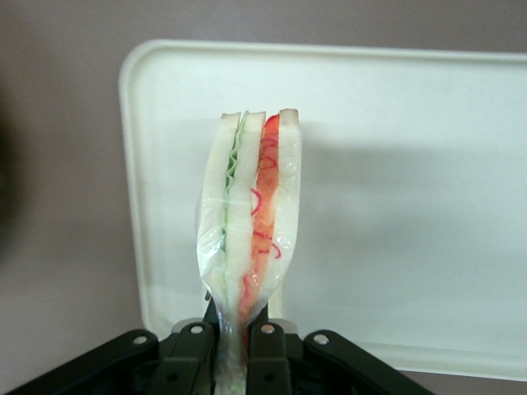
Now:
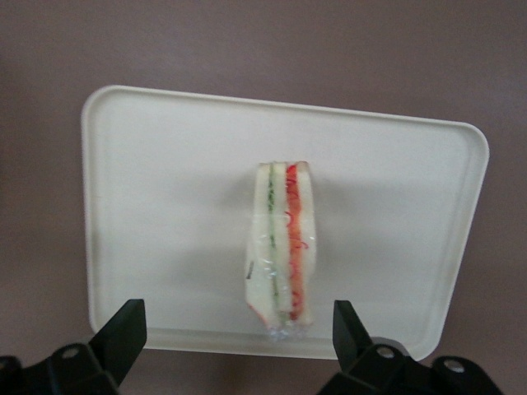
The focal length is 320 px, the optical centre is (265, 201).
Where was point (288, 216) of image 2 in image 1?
moved
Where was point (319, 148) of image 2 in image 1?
[421, 110]
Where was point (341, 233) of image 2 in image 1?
[444, 221]
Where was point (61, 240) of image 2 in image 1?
[106, 233]
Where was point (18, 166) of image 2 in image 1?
[54, 149]
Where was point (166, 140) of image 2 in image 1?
[222, 109]
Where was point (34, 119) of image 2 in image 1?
[67, 91]
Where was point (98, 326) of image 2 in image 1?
[151, 327]
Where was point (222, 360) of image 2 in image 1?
hidden
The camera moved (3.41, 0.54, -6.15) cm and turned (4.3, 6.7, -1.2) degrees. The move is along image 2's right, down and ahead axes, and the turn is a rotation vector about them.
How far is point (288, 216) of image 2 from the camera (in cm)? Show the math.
Same point in image 1: it moved, so can't triangulate
Estimated depth ≈ 26.3 cm
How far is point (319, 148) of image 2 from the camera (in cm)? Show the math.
Same point in image 1: (421, 110)
Lens distortion: small
Without the rotation = (421, 110) rotated by (-4.3, -6.7, 1.2) degrees = (376, 142)
Disparity in x = 376 - 319 = 57 px
Pixels from centre = 376 - 265 = 111 px
Depth = (focal length * move right - pixels from centre * move ahead) / disparity = (320 * 3.41 - 111 * (-6.15)) / 57 = (1091.2 - (-682.65)) / 57 = 1773.85 / 57 = 31.1 cm
